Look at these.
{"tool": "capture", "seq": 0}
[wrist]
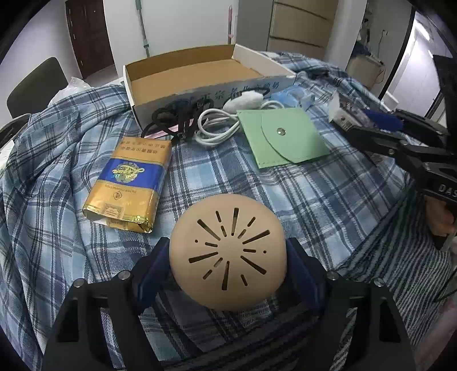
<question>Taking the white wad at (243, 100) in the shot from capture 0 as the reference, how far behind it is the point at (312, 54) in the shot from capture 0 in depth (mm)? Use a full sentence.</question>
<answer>The extra depth of the point at (312, 54) in the shot from capture 0 over the white wad at (243, 100) in the shot from capture 0 is 672 mm.</answer>
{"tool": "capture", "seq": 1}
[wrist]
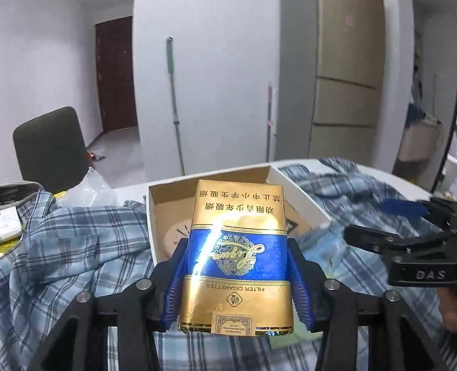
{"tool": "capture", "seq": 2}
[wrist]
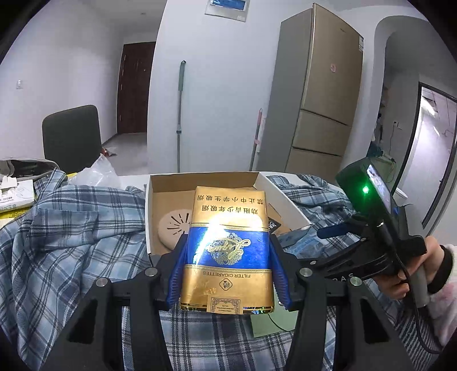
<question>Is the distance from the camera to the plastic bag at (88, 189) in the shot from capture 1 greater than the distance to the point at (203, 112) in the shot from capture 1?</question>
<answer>no</answer>
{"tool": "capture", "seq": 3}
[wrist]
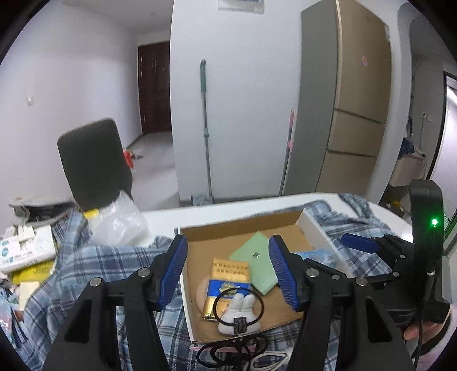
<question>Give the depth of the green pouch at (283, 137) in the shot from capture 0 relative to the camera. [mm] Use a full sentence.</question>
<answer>The depth at the green pouch at (283, 137) in the shot from capture 0 is 167 mm.</answer>
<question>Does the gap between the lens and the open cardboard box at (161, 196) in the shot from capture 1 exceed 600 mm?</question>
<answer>no</answer>
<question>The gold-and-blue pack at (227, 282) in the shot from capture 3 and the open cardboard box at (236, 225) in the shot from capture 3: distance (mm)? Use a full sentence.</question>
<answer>A string stretched from the gold-and-blue pack at (227, 282) in the shot from capture 3 to the open cardboard box at (236, 225) in the shot from capture 3 would measure 117 mm.</answer>
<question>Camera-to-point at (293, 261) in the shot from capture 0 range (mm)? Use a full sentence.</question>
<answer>The camera's distance to the point at (293, 261) in the shot from capture 0 comes out to 96 mm.</answer>
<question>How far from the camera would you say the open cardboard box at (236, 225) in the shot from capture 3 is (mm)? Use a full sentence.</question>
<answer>In camera coordinates, the open cardboard box at (236, 225) in the shot from capture 3 has a depth of 304 mm.</answer>
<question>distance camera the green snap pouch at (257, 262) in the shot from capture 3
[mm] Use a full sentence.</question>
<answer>The range from the camera to the green snap pouch at (257, 262) in the shot from capture 3 is 244 mm.</answer>
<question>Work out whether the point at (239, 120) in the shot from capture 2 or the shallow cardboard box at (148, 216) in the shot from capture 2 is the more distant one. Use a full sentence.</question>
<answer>When the point at (239, 120) in the shot from capture 2 and the shallow cardboard box at (148, 216) in the shot from capture 2 are compared by camera distance, the farther is the point at (239, 120) in the shot from capture 2.</answer>
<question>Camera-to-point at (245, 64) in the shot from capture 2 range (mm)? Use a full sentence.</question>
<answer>The distance from the camera to the point at (245, 64) in the shot from capture 2 is 1090 mm.</answer>
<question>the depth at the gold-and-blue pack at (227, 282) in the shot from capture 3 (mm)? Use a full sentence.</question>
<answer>From the look of it, the gold-and-blue pack at (227, 282) in the shot from capture 3 is 203 mm from the camera.</answer>
